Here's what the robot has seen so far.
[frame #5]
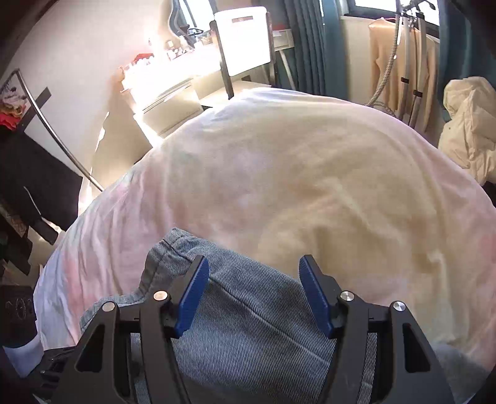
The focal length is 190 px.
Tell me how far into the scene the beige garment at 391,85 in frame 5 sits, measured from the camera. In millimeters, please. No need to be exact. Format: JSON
{"result_mm": 665}

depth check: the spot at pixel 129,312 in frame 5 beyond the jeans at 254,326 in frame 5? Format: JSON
{"result": false}

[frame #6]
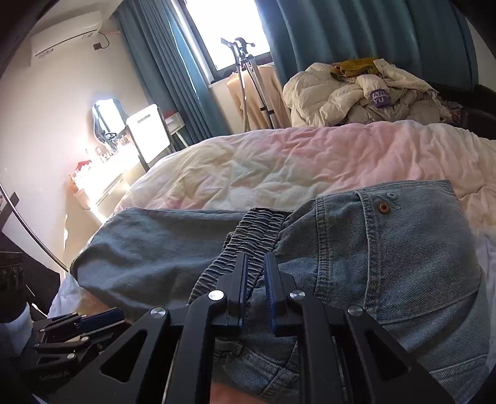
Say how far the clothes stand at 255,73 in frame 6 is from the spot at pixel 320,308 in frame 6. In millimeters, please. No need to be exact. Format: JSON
{"result_mm": 1244}

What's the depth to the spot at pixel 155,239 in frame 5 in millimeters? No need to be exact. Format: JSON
{"result_mm": 201}

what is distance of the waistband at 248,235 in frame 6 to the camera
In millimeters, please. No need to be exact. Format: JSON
{"result_mm": 199}

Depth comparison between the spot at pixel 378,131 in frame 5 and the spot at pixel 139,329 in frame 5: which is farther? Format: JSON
{"result": "spot at pixel 378,131 in frame 5"}

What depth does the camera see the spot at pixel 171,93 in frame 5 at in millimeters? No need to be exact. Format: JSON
{"result_mm": 760}

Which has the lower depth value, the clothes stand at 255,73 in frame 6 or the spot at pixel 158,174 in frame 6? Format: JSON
{"result": "spot at pixel 158,174 in frame 6"}

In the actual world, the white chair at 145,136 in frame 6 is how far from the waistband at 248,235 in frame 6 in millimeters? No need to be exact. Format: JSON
{"result_mm": 1220}

